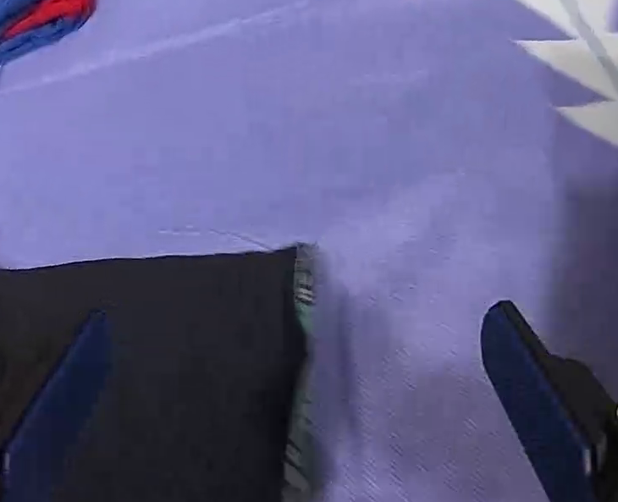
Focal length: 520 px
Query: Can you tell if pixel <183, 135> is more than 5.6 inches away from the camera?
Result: Yep
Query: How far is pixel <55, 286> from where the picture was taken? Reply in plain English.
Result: Looks like 9.1 inches.
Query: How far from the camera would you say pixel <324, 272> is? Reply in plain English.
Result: It's roughly 8.3 inches from the lens.
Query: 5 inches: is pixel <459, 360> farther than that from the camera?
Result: Yep
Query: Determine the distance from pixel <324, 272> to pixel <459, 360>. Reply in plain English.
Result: About 2.6 inches, straight-line.
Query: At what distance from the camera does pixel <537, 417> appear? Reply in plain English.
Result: It's roughly 3.4 inches from the lens.
